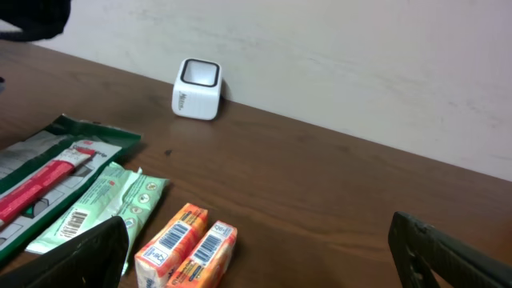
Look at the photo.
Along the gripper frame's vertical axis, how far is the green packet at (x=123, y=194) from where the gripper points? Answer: Down by 99 mm
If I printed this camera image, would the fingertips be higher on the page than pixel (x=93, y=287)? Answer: Yes
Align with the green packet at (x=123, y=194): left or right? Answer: Left
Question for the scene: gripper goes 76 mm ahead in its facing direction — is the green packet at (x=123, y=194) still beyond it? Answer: Yes
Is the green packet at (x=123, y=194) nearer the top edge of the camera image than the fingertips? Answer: Yes
